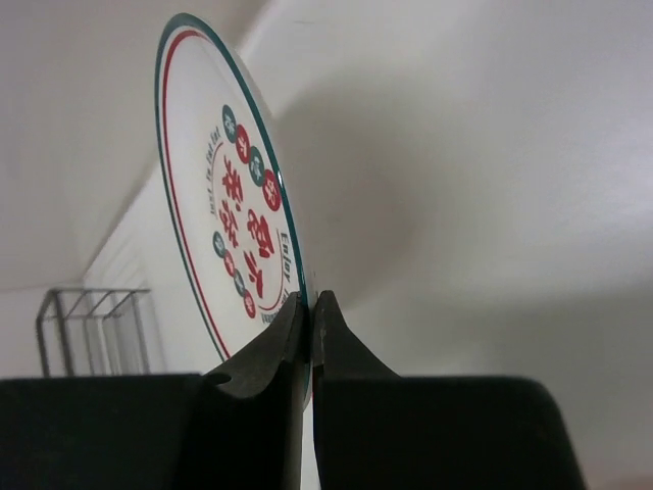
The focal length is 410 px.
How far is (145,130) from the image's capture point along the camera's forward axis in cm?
41.6

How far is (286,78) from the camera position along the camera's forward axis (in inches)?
11.93

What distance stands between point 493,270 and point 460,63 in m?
0.10

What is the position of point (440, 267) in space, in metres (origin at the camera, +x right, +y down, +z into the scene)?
(0.059, 0.011, 0.213)

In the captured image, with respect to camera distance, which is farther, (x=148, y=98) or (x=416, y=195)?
(x=148, y=98)

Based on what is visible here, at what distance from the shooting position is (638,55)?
14.5 centimetres

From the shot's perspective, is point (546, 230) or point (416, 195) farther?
point (416, 195)

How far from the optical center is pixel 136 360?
0.65m

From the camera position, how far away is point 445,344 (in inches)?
8.43

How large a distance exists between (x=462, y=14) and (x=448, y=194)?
0.284ft

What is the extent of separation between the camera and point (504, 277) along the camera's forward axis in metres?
0.19

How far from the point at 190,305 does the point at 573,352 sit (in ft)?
1.31

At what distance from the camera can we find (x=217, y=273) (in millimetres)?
225

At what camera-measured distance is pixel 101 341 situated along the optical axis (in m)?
0.84

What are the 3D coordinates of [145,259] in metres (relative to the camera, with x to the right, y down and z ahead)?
(-0.266, 0.017, 0.583)

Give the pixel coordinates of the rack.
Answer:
(92, 306)

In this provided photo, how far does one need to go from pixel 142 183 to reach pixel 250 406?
56.1 cm

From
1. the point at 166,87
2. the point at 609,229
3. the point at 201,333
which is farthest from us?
the point at 201,333
